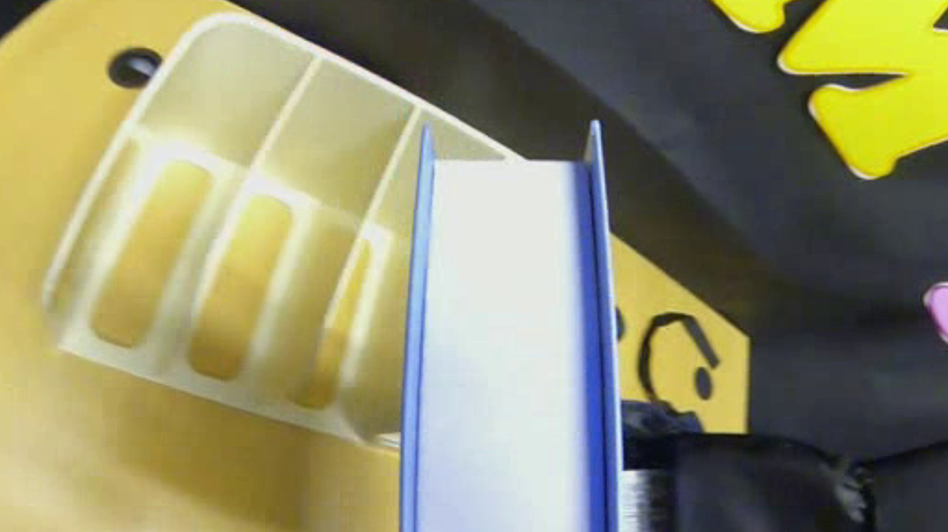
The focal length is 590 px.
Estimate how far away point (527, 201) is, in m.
0.140
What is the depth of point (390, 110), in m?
0.364
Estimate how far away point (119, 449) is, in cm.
35.8
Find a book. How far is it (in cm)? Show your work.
Pixel: (509, 492)
Edges: (401, 512), (618, 512)
Span in the image = 618 - 401 = 217 px
Real span ~ 4.4 cm
Depth = focal length * real span / span in the image = 590 * 4.4 / 217 = 12.0 cm
